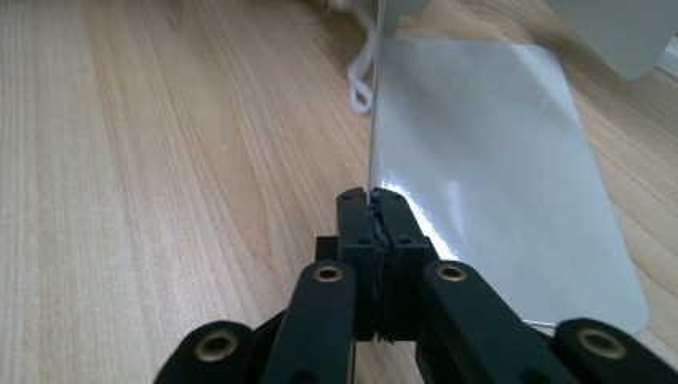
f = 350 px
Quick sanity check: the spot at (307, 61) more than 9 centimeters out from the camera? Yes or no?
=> yes
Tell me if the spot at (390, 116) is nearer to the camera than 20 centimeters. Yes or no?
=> yes
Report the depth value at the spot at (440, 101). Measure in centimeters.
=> approx. 15 centimeters
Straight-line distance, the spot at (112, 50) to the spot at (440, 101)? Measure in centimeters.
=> approx. 16 centimeters
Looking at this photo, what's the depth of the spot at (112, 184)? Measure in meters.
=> approx. 0.13 meters
